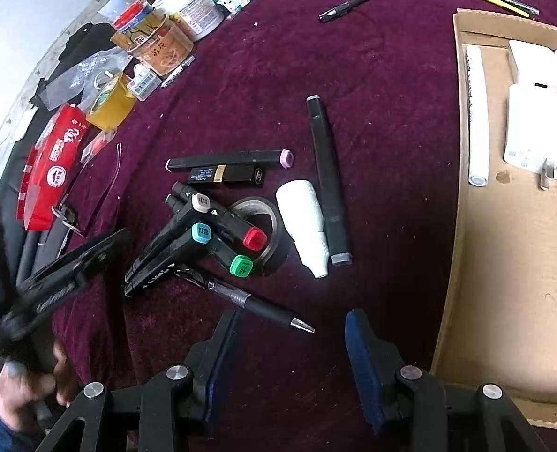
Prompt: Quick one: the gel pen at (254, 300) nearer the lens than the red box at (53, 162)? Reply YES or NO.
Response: YES.

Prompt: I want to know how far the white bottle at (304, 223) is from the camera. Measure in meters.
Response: 0.185 m.

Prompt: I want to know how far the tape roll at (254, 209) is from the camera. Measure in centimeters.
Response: 21.1 cm.

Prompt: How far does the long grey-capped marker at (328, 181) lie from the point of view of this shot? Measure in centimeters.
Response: 19.6 cm.

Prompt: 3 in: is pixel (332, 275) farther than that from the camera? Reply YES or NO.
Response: YES.

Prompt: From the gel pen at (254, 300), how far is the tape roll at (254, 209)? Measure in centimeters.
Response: 6.6 cm.

